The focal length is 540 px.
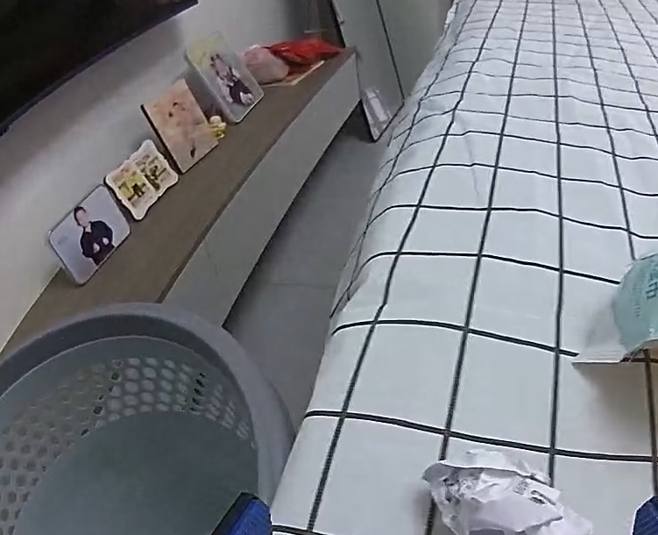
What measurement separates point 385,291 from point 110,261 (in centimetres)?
87.4

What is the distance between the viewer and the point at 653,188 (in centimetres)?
28.4

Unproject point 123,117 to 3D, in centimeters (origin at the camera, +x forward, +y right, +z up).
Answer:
(115.8, -48.7, 35.4)

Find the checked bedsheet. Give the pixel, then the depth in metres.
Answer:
(629, 122), 0.357 metres

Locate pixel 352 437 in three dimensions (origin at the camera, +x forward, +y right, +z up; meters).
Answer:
(0.184, 0.007, -0.060)

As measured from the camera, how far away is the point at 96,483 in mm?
368

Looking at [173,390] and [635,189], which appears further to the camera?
[173,390]

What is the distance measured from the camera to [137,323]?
30.8 cm

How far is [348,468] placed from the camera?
0.575ft

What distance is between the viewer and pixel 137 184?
3.571 ft

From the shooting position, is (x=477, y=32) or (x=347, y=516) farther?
(x=477, y=32)

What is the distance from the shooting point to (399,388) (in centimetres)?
19.6

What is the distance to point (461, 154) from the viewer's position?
0.330 metres

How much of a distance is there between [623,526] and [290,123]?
4.242ft

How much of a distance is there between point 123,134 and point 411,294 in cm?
111.4

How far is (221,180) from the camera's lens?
3.755 ft

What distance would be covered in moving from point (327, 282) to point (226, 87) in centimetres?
59.0
